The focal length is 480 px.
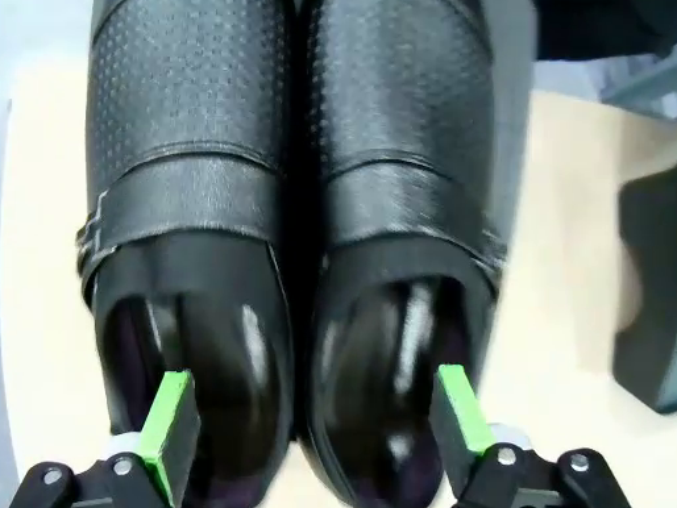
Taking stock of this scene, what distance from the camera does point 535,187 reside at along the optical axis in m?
0.335

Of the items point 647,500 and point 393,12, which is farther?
point 647,500

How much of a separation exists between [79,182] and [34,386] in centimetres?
14.6

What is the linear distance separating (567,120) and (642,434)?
0.957 ft

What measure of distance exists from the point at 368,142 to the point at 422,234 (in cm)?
3.4

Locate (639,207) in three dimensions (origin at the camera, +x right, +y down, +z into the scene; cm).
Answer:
(24.1, -3.7, 32.8)

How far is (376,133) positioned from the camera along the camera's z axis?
146mm

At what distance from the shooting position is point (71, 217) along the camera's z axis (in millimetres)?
283

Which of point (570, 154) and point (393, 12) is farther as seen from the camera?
point (570, 154)

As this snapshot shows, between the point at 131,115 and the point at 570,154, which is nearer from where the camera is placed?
the point at 131,115

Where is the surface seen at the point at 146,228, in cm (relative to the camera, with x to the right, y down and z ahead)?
(-5.5, -0.7, 12.9)

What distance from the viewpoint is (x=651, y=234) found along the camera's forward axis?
0.317 m

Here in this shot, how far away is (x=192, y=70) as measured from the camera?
14.2 centimetres

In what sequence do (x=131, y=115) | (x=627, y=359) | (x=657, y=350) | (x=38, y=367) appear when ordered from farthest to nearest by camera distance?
(x=627, y=359)
(x=657, y=350)
(x=38, y=367)
(x=131, y=115)

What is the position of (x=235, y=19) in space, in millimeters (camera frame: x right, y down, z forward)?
(-34, -80, 146)

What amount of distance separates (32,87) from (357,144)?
271mm

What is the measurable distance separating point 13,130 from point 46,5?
1236 mm

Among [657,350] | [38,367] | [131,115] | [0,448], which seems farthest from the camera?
[0,448]

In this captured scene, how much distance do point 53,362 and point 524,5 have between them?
0.358 m

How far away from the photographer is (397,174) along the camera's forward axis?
142 millimetres

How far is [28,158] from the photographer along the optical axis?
276 millimetres

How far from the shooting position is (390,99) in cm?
14.7

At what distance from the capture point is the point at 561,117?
0.341 metres
